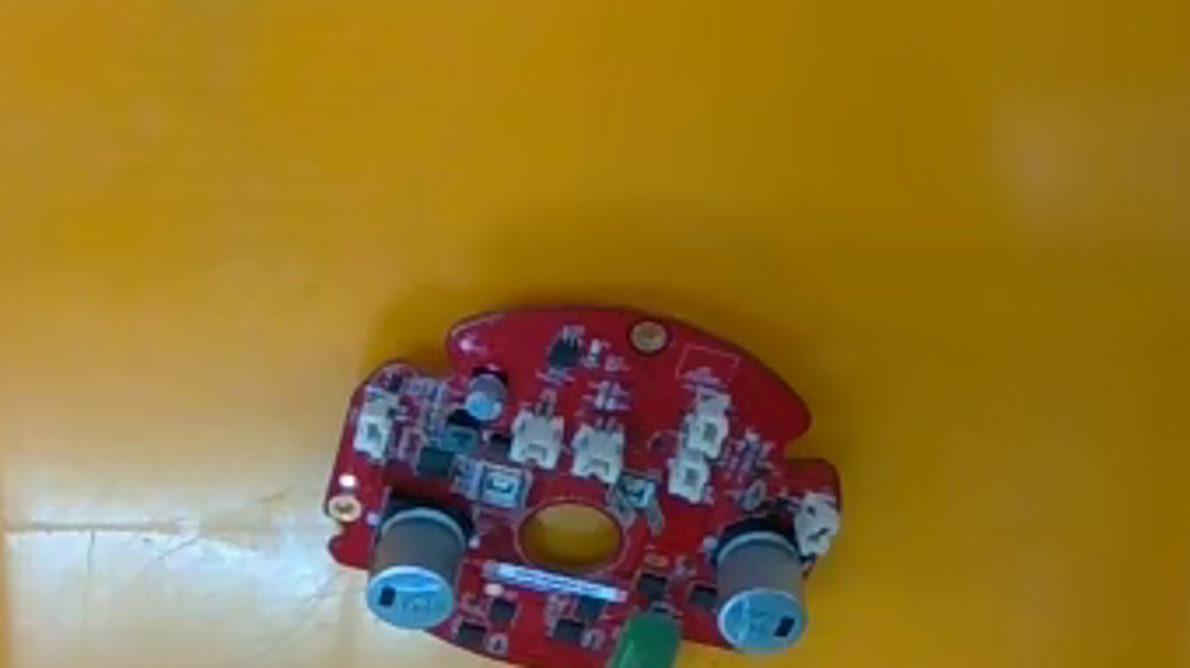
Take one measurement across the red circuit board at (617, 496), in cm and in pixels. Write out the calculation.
Real size: about 9.0 cm
Endpoints: (346, 429), (825, 548)
Size in the image = sqrt((825 - 346)^2 + (548 - 429)^2) = 494 px
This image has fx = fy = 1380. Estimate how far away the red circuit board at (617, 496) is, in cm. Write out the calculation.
Depth = focal length * real size / size in the image = 1380 * 9.0 / 494 = 25.1 cm
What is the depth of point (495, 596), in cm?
26.4
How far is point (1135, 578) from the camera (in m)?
0.279
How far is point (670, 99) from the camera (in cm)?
23.6
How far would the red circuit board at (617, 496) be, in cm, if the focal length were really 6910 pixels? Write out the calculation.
Depth = focal length * real size / size in the image = 6910 * 9.0 / 494 = 125.9 cm
